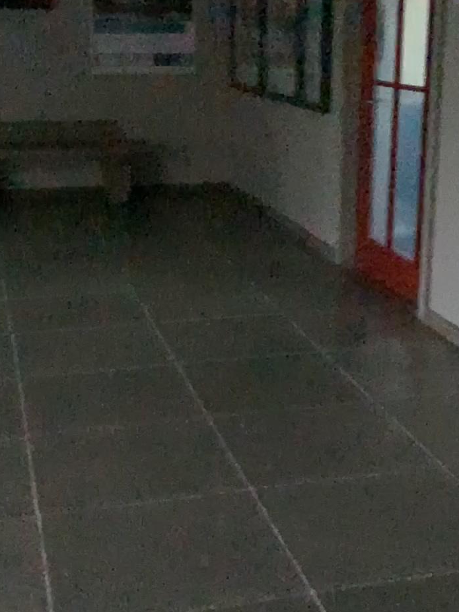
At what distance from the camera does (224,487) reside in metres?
3.43

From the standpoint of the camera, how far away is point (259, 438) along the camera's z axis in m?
3.81

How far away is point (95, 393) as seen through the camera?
14.1 feet

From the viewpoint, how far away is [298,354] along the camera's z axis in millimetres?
4717

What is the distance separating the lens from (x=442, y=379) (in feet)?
14.4

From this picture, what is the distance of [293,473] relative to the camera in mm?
3524
